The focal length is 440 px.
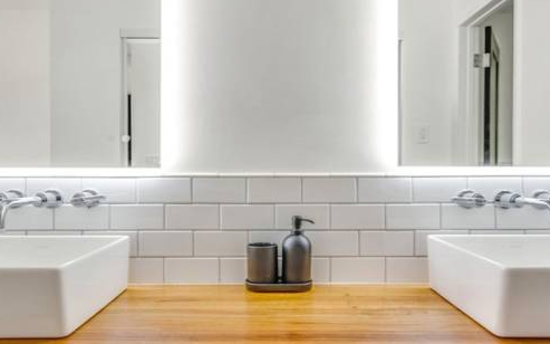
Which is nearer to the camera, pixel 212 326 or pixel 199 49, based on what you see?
pixel 212 326

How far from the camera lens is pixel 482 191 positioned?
1.31m

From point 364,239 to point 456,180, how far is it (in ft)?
1.06

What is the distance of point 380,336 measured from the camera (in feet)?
2.79

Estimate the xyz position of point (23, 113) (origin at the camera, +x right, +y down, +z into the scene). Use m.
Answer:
(-0.76, -0.18, 1.33)

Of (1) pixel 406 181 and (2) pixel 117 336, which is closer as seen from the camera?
(2) pixel 117 336

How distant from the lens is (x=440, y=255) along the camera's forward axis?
115 cm

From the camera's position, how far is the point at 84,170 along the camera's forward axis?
1319 millimetres

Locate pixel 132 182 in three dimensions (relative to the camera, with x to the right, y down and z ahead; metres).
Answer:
(-0.41, 0.03, 1.28)

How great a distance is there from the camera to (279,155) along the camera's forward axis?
1.30m

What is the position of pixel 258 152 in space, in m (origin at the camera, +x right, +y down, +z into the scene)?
(-0.05, -0.06, 1.30)

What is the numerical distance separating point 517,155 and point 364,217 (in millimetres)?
513

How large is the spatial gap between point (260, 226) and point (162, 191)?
0.98 ft

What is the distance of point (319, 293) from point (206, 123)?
1.87 feet

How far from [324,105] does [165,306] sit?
69cm

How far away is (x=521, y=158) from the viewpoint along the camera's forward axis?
1.35m

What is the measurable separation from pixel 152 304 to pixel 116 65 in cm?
71

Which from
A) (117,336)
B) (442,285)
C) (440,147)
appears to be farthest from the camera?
(440,147)

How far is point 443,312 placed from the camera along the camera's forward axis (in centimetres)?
101

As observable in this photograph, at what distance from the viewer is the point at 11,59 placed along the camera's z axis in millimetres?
1339

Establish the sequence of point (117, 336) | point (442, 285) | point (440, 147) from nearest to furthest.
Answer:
1. point (117, 336)
2. point (442, 285)
3. point (440, 147)

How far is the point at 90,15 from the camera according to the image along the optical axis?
1.33 meters
